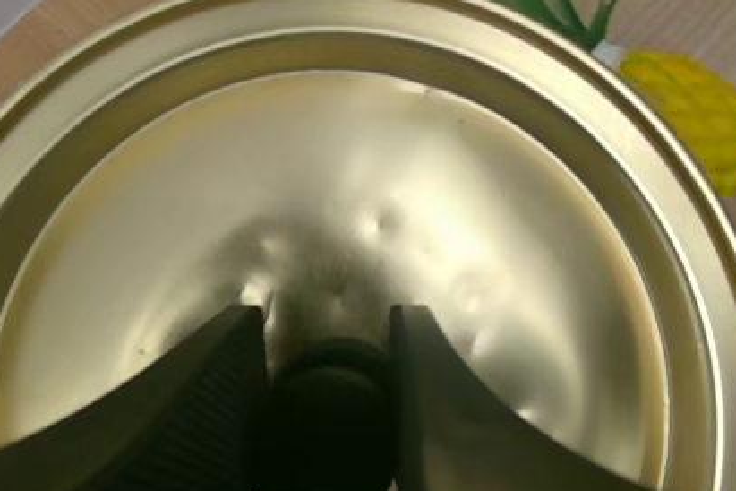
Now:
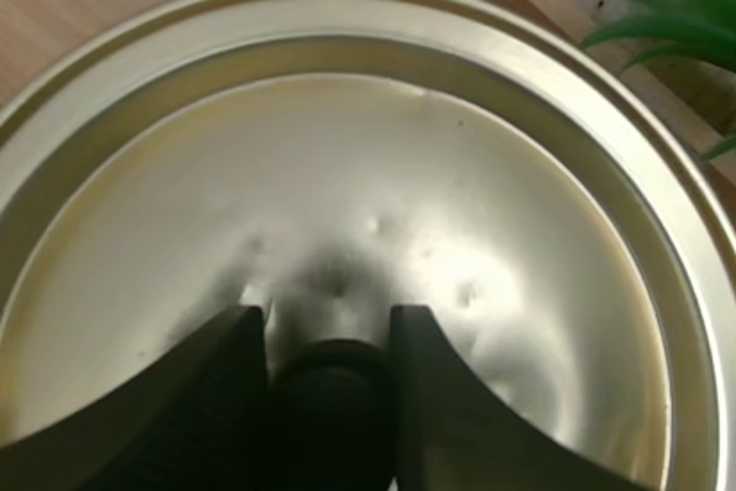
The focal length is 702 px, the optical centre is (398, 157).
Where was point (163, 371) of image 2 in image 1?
on the gripper
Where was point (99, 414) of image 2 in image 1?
on the gripper
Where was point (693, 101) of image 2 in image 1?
hidden
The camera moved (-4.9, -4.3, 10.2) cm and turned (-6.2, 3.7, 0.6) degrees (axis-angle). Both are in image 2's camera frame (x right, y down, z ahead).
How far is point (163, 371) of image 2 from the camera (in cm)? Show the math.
In image 1: it moves with the camera, so can't triangulate
Depth by eye: about 9.9 cm
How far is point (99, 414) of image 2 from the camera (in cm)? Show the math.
In image 1: it moves with the camera, so can't triangulate
Depth by eye: about 8.4 cm
